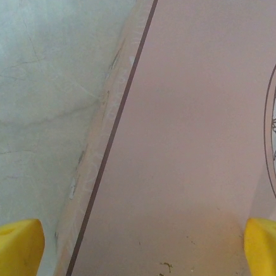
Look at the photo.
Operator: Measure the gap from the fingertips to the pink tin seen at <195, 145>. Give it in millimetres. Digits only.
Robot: 39
